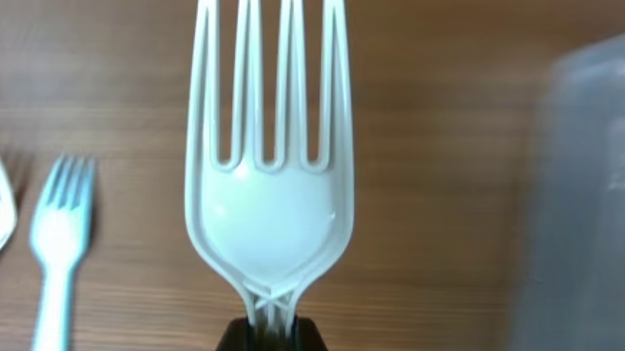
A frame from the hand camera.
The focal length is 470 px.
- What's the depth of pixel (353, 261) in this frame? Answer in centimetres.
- 24.6 centimetres.
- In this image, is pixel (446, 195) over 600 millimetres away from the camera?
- No.
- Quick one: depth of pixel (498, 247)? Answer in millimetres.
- 255 millimetres.
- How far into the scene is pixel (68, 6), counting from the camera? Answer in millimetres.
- 213 millimetres.
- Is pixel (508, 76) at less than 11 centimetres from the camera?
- No.
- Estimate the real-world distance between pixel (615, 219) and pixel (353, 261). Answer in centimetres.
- 14.4 centimetres.
